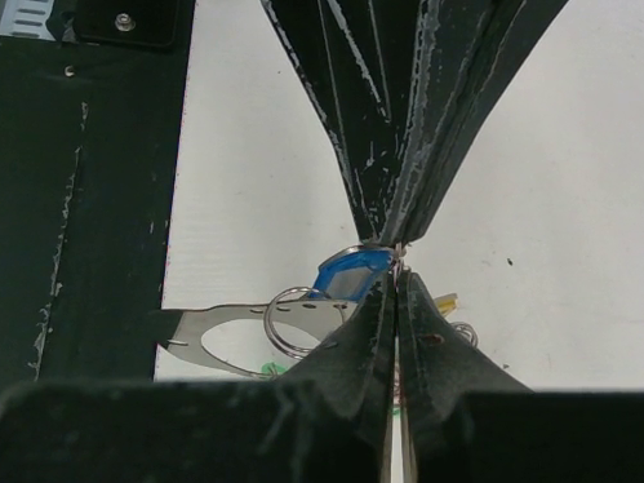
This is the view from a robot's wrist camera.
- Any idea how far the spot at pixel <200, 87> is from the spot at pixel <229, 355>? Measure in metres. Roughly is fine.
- Straight line: 0.20 m.
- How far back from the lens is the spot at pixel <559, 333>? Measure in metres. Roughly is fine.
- Roughly 0.40 m from the viewpoint.
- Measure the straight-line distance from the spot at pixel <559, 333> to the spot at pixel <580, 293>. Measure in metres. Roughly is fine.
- About 0.04 m, straight-line.
